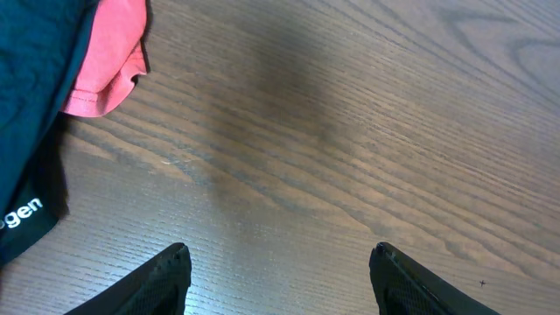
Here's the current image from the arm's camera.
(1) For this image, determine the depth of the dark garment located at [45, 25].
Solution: around 173 mm
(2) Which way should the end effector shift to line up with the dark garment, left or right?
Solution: left
